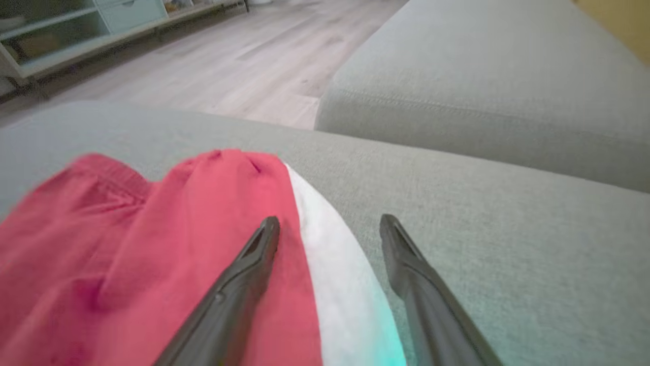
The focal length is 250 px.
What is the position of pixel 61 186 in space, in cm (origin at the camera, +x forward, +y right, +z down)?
(14.1, -15.6, -1.0)

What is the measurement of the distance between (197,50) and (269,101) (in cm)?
104.1

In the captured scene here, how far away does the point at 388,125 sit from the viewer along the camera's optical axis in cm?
39.4

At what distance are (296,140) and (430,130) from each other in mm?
229

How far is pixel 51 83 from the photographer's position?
4.907 ft

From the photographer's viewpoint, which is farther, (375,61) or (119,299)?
(375,61)

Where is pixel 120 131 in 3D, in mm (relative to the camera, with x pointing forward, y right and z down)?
(276, -231, -81)

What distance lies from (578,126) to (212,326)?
0.449 metres

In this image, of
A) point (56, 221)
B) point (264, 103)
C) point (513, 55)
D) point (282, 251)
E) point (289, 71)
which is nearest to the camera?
point (282, 251)

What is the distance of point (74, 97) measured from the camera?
1306mm

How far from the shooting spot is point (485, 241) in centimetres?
14.8

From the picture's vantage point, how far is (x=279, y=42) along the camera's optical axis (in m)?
1.674

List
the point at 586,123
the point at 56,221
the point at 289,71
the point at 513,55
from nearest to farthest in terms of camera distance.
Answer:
the point at 56,221, the point at 586,123, the point at 513,55, the point at 289,71

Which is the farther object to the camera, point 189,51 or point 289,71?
point 189,51

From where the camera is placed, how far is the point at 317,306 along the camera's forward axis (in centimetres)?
8.8

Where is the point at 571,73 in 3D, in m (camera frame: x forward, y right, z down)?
(0.351, 0.362, -0.192)

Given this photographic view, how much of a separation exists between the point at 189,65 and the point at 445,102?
1654mm

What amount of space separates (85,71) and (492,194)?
92.91 inches

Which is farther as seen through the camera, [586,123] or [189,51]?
[189,51]

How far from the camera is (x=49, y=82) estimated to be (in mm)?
1520

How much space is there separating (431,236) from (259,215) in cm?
10.2

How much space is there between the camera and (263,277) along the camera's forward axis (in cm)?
8.7

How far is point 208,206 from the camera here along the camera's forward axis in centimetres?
11.2
